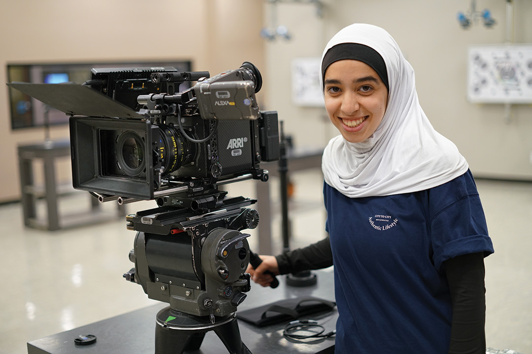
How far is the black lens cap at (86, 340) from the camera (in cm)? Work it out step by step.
Edges: (73, 341), (96, 339)
Physical span: about 6.8 cm
Apparent span = sqrt((96 - 73)^2 + (341 - 339)^2) = 23 px
Focal length: about 590 px
Distance from the camera = focal length * physical span / apparent span = 590 * 6.8 / 23 = 174.4 cm
